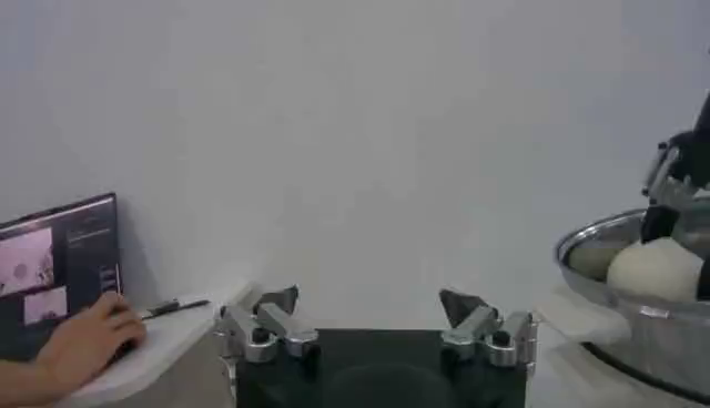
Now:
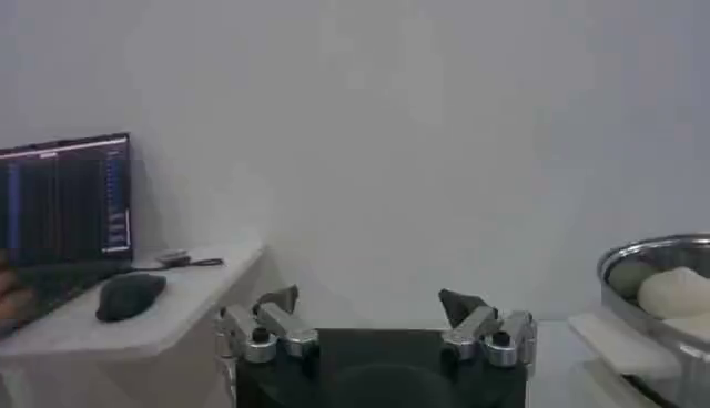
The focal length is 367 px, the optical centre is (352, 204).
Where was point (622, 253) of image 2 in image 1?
[582, 235]
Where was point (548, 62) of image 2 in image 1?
[492, 74]
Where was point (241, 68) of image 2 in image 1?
[213, 119]
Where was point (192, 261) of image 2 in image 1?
[180, 305]
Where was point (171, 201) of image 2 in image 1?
[159, 253]
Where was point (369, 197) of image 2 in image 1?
[347, 224]
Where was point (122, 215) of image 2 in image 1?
[112, 271]
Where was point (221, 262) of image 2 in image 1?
[207, 302]
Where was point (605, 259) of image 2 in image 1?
[562, 243]
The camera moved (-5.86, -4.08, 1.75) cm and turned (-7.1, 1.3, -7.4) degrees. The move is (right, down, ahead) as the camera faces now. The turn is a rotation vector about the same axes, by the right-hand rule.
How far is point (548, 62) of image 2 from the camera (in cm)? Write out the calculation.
In image 1: (492, 74)
Lens distortion: small
Corrected for the turn = (492, 74) rotated by (7.1, -1.3, 7.4) degrees = (508, 42)
Shift in x = 508 - 548 = -40 px
Pixels from centre = 508 - 352 = 156 px
Depth = (focal length * move right - pixels from centre * move ahead) / shift = (367 * (-5.86) - 156 * 1.75) / (-40) = (-2150.62 - 273) / (-40) = -2423.62 / (-40) = 60.6 cm
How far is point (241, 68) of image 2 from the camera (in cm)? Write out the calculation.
In image 1: (213, 119)
Lens distortion: small
Corrected for the turn = (213, 119) rotated by (7.1, -1.3, 7.4) degrees = (213, 50)
Shift in x = 213 - 241 = -28 px
Pixels from centre = 213 - 352 = -139 px
Depth = (focal length * move right - pixels from centre * move ahead) / shift = (367 * (-5.86) - (-139) * 1.75) / (-28) = (-2150.62 - (-243.25)) / (-28) = -1907.37 / (-28) = 68.1 cm
